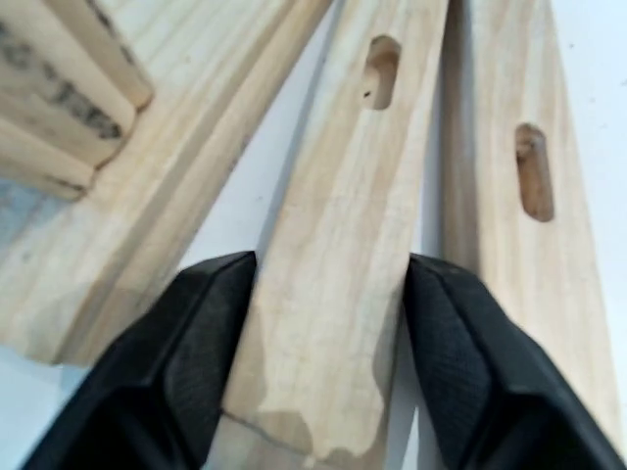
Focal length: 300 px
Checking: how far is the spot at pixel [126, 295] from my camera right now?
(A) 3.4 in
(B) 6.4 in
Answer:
A
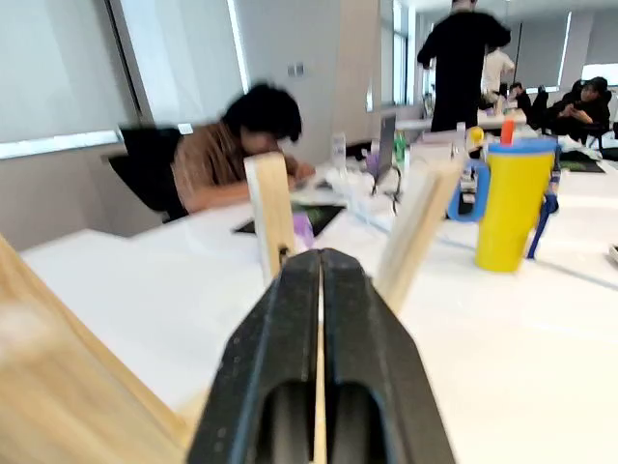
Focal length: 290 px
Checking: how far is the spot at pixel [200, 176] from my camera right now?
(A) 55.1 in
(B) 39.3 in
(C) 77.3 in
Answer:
B
